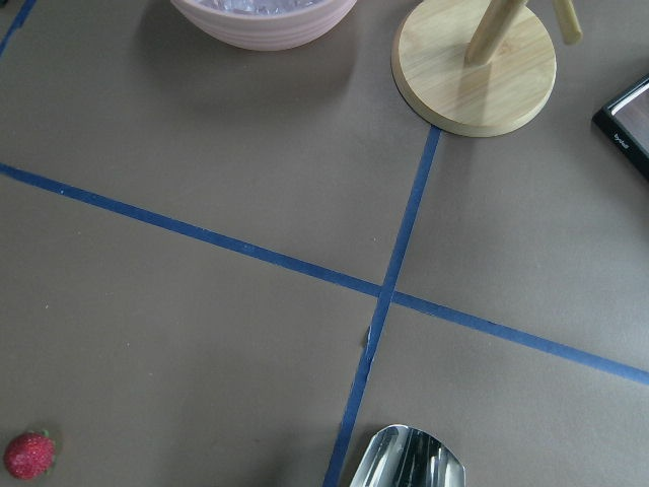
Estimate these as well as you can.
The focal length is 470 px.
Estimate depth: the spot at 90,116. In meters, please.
0.416
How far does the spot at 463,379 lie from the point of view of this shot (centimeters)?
37.3
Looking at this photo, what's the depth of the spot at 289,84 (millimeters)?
428
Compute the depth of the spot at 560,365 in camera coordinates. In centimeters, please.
37.8
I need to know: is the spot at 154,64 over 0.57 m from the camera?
No.
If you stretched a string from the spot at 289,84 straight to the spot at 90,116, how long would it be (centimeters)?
17.9
